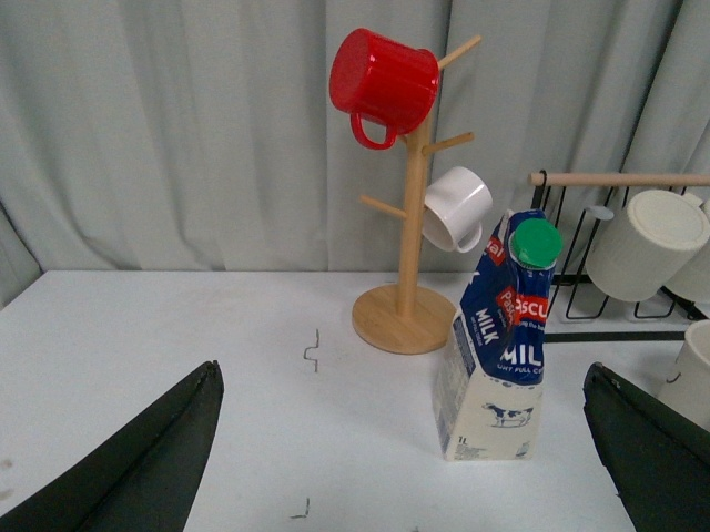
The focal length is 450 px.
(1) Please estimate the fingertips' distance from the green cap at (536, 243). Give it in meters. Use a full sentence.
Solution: The distance separating the green cap at (536, 243) from the fingertips is 0.195 m.
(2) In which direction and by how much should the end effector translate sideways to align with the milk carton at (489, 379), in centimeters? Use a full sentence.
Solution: In the left-right direction, the milk carton at (489, 379) is displaced from the claw by 8.2 cm right.
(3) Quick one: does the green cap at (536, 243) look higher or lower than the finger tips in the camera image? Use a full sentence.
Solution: In the camera image, the green cap at (536, 243) appears higher than the finger tips.
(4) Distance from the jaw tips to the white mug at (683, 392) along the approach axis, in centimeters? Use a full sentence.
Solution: In the gripper's forward direction, the gap from the tips to the white mug at (683, 392) measures 19.4 cm.
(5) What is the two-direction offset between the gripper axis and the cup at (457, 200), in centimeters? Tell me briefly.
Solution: You'd move 9.6 cm right and 9.0 cm down.
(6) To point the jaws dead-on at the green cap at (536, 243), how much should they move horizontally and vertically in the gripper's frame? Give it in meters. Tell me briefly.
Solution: The gripper should go 0.100 m right and 0.048 m down.
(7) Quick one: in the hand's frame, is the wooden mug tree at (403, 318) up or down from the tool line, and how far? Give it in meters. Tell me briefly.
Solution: You'd move 0.230 m down.
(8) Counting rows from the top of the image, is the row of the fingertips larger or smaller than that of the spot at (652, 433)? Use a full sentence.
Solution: The row number is smaller for the fingertips.
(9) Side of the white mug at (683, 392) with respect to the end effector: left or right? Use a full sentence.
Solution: Horizontally, the white mug at (683, 392) is offset from the gripper to the right.
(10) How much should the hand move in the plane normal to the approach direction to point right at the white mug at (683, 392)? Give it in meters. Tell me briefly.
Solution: Go 0.271 m right and 0.205 m down.
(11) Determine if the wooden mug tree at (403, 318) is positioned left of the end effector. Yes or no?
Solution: No
